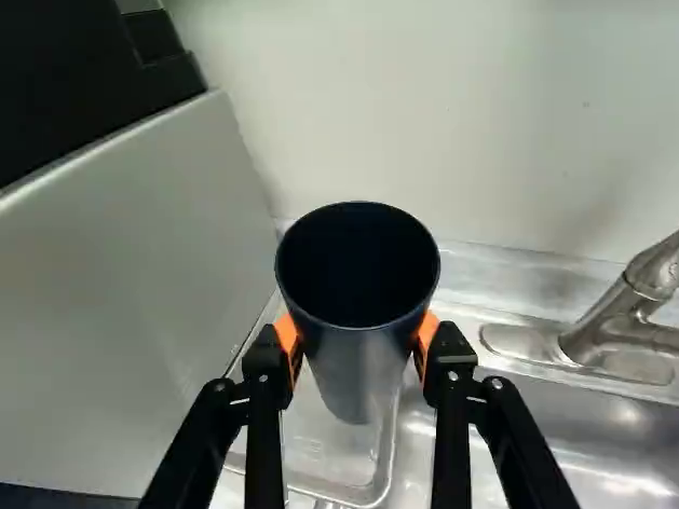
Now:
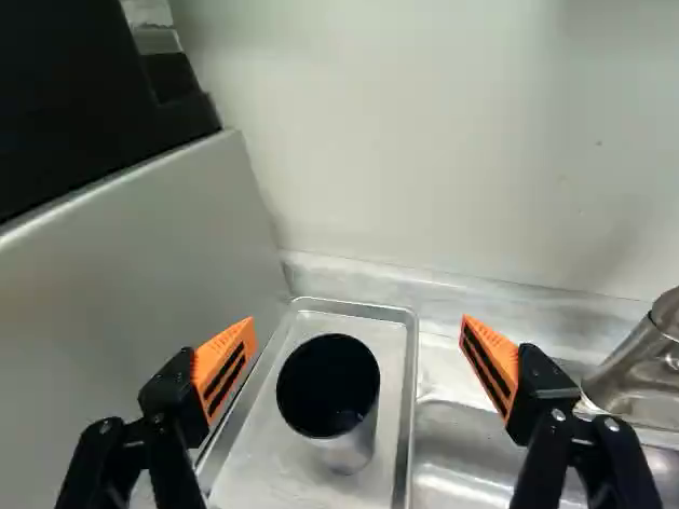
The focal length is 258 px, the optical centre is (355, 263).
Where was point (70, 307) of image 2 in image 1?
[74, 264]
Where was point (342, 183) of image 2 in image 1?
[332, 148]
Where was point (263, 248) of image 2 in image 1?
[256, 215]
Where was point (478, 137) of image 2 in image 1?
[467, 97]
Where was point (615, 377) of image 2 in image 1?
[589, 333]
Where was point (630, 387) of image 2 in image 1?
[603, 342]
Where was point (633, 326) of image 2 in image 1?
[608, 285]
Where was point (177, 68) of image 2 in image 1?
[160, 27]
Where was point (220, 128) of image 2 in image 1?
[206, 90]
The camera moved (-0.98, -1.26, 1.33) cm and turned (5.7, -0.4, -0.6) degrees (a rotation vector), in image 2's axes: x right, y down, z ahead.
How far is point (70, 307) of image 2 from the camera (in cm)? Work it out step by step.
In image 1: (74, 264)
Lens distortion: too large to triangulate
Estimated depth ~ 16.2 cm
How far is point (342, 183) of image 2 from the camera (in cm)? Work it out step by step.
In image 1: (332, 148)
Lens distortion: small
With the camera's turn undone = (332, 148) rotated by (-5.7, 0.4, 0.6) degrees = (336, 177)
Parallax in x = 336 - 342 = -6 px, too small to triangulate
Estimated depth ~ 37.1 cm
